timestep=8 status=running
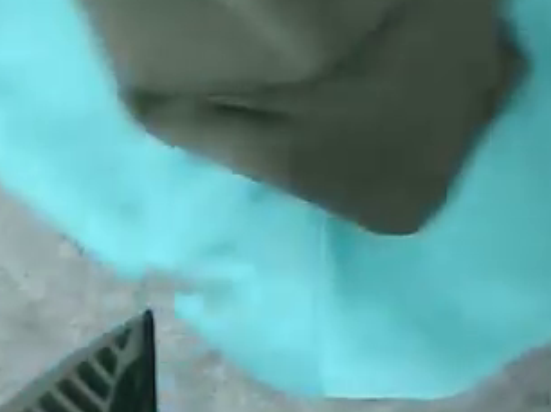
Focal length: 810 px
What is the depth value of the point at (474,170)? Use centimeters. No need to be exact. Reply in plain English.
Looks like 21 centimetres.

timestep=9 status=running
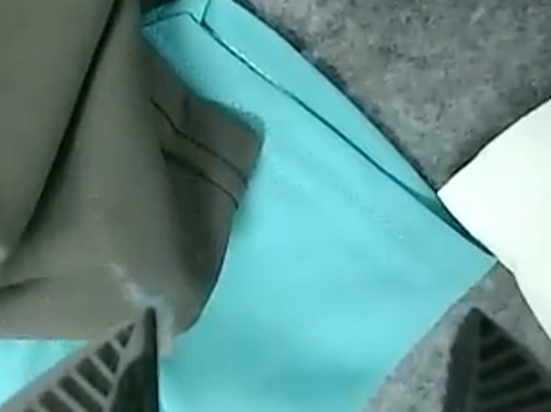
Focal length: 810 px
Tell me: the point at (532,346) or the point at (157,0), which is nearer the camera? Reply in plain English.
The point at (157,0) is nearer.

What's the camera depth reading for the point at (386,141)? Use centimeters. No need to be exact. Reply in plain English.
It's about 22 centimetres away.

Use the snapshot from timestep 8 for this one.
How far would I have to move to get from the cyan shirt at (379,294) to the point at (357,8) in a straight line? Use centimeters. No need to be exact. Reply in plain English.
Best guess: 8 centimetres.

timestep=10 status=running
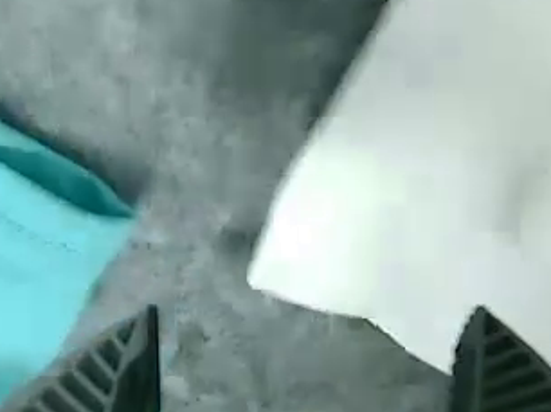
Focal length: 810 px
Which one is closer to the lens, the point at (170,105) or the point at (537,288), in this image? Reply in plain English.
The point at (170,105), by the look of it.

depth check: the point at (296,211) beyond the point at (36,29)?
yep

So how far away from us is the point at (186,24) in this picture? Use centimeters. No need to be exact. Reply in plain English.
The depth is 14 centimetres.

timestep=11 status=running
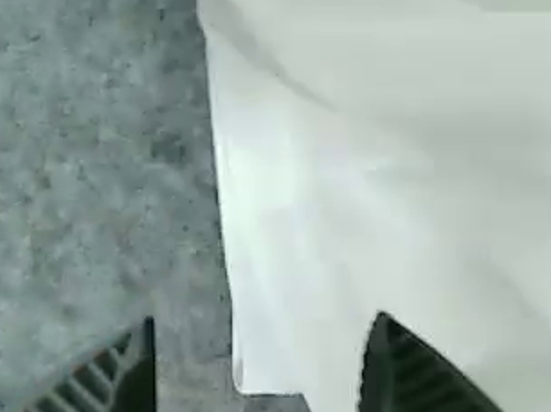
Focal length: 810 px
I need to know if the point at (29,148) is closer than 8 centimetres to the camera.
nope

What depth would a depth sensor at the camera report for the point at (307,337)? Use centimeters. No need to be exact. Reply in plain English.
Roughly 20 centimetres.

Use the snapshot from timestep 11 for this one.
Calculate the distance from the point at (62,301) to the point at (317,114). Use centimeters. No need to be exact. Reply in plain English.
The distance is about 7 centimetres.

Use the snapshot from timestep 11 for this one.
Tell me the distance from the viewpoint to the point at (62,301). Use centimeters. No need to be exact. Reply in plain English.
I'd say 19 centimetres.

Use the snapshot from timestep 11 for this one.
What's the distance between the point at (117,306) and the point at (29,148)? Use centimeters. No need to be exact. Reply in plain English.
4 centimetres or so.

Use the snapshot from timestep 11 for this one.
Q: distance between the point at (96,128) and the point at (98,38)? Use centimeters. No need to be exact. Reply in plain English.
About 2 centimetres, straight-line.

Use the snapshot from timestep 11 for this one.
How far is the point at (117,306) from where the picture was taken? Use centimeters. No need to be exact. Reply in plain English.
I'd say 19 centimetres.

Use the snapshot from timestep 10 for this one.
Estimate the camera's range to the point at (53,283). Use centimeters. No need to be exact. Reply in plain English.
Roughly 16 centimetres.

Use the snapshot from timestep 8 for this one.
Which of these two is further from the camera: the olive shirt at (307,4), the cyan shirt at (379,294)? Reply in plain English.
Farther: the cyan shirt

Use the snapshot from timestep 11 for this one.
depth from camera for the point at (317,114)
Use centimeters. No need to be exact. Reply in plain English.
18 centimetres from the camera.

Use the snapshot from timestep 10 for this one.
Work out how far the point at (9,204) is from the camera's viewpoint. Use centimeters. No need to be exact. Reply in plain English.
Estimated at 15 centimetres.

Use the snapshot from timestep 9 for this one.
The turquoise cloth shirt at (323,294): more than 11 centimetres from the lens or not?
yep

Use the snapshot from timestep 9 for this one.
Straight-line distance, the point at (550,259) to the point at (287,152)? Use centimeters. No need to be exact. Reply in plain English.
Around 8 centimetres.

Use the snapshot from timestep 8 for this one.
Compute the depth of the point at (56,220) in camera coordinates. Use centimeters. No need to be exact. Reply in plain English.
Depth: 19 centimetres.

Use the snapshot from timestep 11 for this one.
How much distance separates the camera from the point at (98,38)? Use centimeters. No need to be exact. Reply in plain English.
About 17 centimetres from the camera.

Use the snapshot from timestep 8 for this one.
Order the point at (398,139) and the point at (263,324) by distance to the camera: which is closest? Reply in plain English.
Going with the point at (398,139).

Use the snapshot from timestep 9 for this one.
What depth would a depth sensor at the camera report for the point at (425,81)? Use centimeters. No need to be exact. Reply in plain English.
It's about 22 centimetres away.

